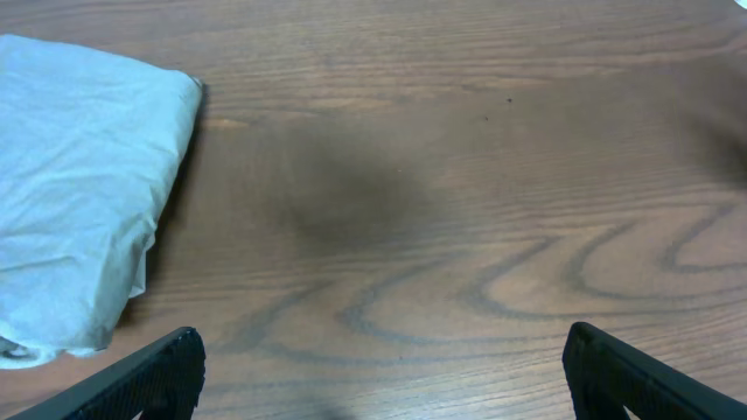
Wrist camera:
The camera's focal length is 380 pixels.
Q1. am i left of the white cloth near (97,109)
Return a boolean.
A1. False

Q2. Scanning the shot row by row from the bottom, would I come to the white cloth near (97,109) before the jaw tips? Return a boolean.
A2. False

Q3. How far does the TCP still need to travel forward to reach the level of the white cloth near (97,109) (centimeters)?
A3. 27.1

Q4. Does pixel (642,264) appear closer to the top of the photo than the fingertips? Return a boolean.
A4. True

